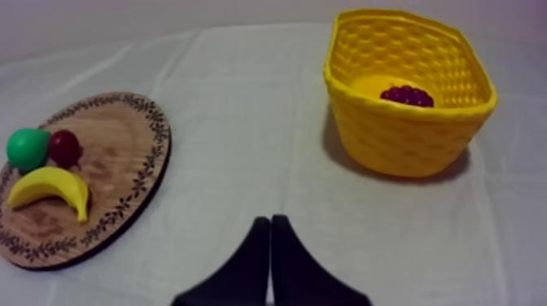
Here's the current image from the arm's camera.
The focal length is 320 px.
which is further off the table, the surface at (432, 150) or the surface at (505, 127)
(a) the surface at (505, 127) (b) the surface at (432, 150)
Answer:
b
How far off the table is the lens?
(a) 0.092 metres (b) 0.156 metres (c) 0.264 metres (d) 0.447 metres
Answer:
c
